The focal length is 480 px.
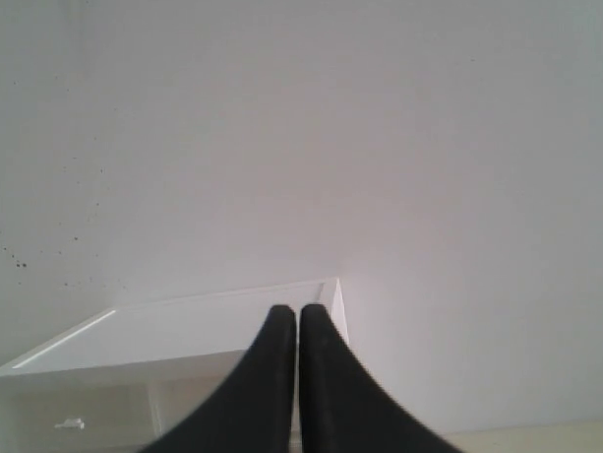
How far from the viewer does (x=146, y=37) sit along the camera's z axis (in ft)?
2.173

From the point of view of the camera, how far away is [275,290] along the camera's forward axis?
2.244ft

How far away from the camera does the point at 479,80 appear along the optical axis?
0.617 metres

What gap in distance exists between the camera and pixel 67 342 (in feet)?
1.978

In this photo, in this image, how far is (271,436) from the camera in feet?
0.215

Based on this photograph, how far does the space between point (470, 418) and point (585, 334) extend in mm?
190

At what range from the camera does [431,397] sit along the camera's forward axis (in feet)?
2.265

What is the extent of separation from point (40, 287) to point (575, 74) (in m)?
0.800

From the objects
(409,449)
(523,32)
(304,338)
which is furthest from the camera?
(523,32)

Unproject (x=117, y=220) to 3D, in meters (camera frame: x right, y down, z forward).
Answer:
(-0.268, -0.010, 0.711)

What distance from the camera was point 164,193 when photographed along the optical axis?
0.694 metres

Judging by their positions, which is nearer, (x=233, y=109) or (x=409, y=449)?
(x=409, y=449)

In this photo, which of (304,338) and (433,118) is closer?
(304,338)

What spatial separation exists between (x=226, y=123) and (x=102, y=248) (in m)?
0.263

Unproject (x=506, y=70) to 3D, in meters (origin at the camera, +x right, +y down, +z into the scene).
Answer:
(0.259, -0.198, 0.612)

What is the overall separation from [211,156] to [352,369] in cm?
61.7

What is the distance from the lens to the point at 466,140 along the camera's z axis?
630 millimetres

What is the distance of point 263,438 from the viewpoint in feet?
0.213

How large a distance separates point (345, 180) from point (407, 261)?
0.456 feet

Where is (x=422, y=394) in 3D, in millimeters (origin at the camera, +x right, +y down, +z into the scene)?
(169, 234, 692)

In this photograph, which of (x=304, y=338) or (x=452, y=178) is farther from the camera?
(x=452, y=178)

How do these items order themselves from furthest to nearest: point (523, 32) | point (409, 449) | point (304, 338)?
point (523, 32), point (304, 338), point (409, 449)

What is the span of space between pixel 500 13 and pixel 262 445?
665 mm
